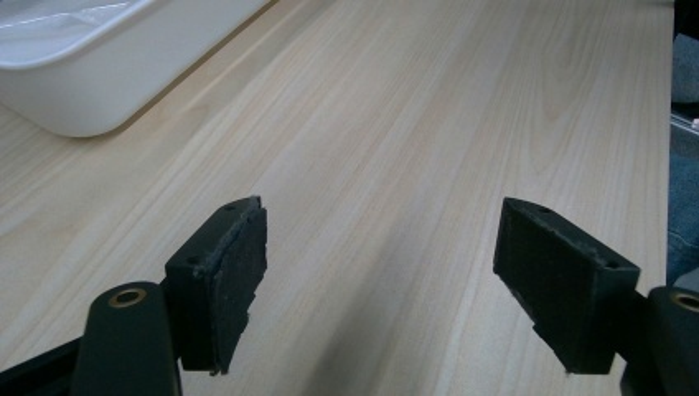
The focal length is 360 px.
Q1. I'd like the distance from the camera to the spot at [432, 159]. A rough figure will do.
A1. 18 centimeters

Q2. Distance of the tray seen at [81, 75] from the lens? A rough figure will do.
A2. 14 centimeters

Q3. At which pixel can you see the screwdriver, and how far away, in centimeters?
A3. I can't answer that: there isn't a screwdriver in the photo.

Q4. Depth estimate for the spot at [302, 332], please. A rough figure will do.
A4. 14 centimeters

